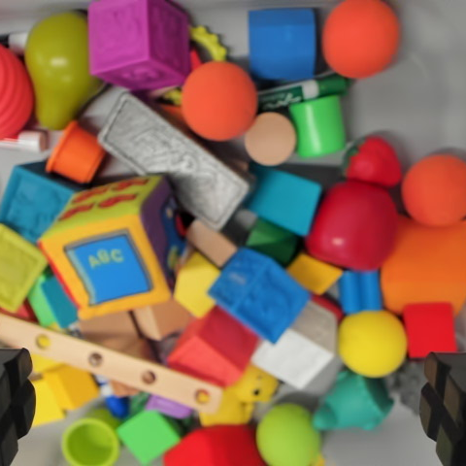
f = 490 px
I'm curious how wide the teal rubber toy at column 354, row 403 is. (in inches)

2.6 in

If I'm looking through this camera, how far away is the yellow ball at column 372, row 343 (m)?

Its depth is about 0.436 m.

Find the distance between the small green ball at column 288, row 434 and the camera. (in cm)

About 46.5 cm.

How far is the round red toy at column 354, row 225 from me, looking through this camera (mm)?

Its depth is about 397 mm.

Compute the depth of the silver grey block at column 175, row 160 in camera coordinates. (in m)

Estimated at 0.397 m.

